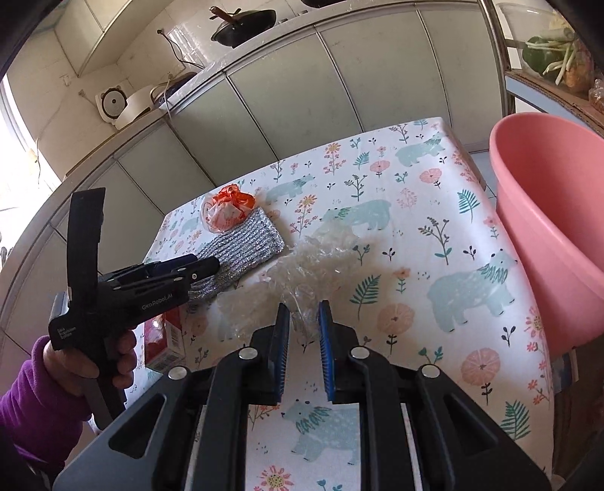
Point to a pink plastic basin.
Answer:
[547,227]

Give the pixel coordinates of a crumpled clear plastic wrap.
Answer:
[302, 272]

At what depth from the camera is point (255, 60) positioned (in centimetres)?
65.0

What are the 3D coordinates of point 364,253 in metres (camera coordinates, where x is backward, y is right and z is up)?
(-0.171, 0.046, -0.003)

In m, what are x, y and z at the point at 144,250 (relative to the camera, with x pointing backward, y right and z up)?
(-0.698, -0.573, -0.006)

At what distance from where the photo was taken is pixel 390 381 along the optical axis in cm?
6.1

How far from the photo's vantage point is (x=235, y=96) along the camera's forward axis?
770mm

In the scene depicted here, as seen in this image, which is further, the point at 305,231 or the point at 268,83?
the point at 268,83

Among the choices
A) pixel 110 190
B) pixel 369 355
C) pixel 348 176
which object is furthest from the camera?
pixel 110 190

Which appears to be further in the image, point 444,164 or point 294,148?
point 294,148

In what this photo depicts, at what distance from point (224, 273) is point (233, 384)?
171 millimetres

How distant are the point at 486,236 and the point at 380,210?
0.306 ft

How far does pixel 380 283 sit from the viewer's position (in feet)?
0.488

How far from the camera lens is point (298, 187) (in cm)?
27.1

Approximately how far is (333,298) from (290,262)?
0.128 ft

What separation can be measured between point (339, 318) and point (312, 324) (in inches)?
0.80

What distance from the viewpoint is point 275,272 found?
0.489 ft

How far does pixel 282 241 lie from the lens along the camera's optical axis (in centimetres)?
21.7

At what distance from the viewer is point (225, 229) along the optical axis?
0.263m
